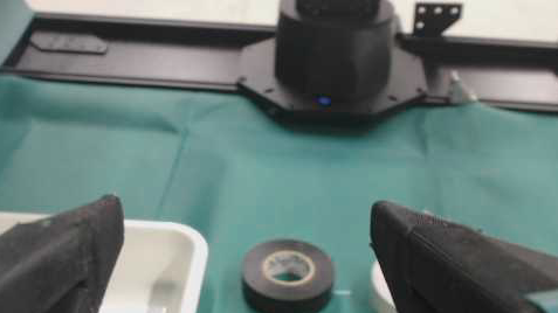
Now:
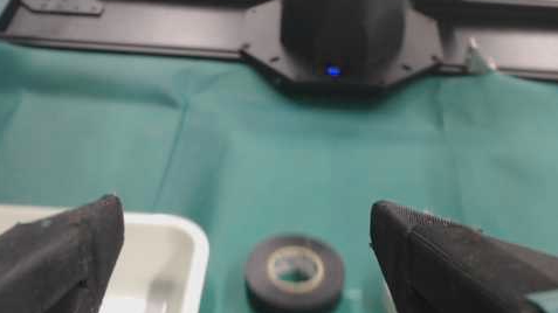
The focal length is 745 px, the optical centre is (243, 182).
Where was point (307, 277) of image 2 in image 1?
[299, 276]
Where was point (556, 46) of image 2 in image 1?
[534, 81]
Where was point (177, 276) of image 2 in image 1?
[177, 276]
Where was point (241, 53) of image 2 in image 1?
[238, 85]
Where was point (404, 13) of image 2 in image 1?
[390, 49]
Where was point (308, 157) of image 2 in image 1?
[300, 175]
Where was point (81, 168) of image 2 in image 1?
[87, 185]
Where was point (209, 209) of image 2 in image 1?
[209, 220]
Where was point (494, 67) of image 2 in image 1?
[475, 98]
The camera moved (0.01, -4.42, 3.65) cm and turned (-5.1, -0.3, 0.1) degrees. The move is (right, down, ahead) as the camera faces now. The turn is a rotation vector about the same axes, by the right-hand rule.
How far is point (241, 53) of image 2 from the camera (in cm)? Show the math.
Same point in image 1: (238, 85)
Lens distortion: small
With the camera's turn undone = (238, 85) rotated by (5.1, 0.3, -0.1) degrees = (242, 17)
Parallax in y = 17 - 53 = -36 px
Pixels from centre = 17 - 182 = -165 px
Depth = (focal length × move down - pixels from centre × move ahead) / parallax = (745 × (-4.42) - (-165) × 3.65) / (-36) = (-3292.9 - (-602.25)) / (-36) = -2690.65 / (-36) = 74.7 cm
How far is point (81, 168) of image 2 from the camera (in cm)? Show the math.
Same point in image 1: (87, 185)
Lens distortion: small
With the camera's turn undone = (87, 185) rotated by (5.1, 0.3, -0.1) degrees = (90, 119)
Parallax in y = 119 - 168 = -49 px
Pixels from centre = 119 - 182 = -63 px
Depth = (focal length × move down - pixels from centre × move ahead) / parallax = (745 × (-4.42) - (-63) × 3.65) / (-49) = (-3292.9 - (-229.95)) / (-49) = -3062.95 / (-49) = 62.5 cm
